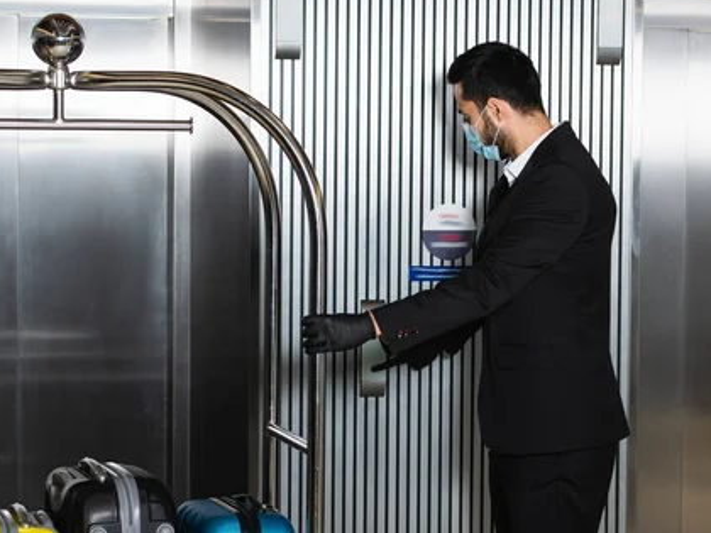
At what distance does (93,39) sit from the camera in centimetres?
469

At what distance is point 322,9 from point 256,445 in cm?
132

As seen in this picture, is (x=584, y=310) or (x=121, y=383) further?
(x=121, y=383)

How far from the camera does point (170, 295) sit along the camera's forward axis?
479cm

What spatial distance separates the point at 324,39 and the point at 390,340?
1125 millimetres

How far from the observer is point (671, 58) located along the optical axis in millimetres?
4856

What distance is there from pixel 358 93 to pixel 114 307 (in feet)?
3.71

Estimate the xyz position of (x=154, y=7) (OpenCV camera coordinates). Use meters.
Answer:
(-0.66, -0.85, 4.70)

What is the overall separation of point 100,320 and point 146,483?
1597 mm

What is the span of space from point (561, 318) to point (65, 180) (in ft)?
5.83

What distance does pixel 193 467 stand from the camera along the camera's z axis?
4791 mm

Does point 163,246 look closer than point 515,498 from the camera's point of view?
No

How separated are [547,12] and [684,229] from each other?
97 cm

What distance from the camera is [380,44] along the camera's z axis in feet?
14.2

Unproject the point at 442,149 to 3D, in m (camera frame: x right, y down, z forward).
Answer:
(0.27, -0.36, 4.39)

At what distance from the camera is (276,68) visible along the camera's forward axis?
13.9ft

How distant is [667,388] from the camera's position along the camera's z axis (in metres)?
4.92

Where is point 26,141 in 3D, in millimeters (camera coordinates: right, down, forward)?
(-1074, -409, 4643)

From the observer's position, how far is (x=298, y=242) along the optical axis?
428 cm

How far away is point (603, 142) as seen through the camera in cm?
449
